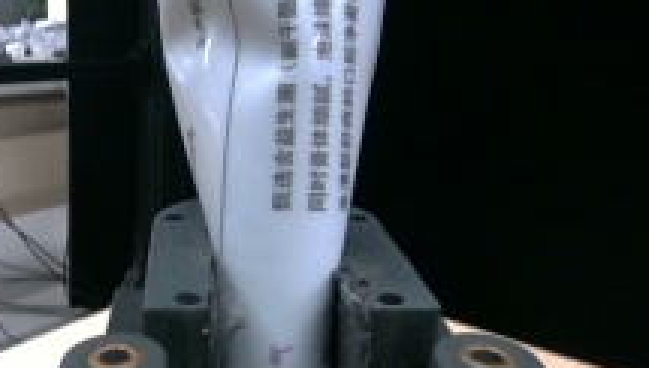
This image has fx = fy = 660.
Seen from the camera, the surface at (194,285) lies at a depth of 8 centimeters.
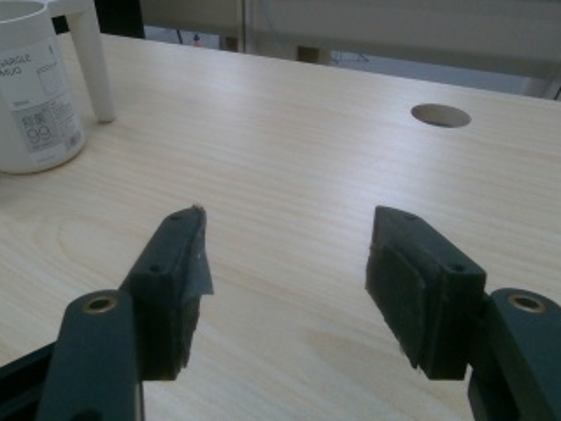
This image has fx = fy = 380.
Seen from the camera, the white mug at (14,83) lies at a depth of 21 centimeters.
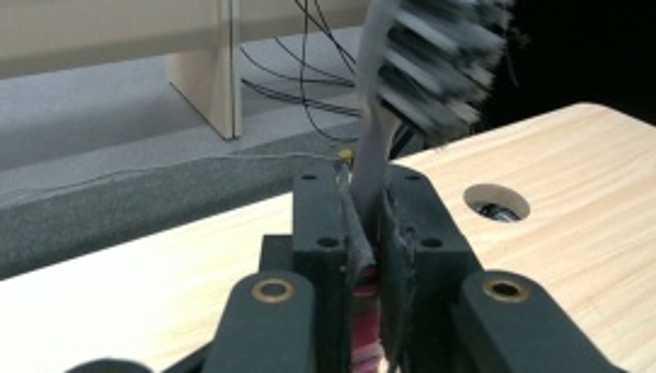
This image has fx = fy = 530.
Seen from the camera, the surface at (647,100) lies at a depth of 110 centimeters.
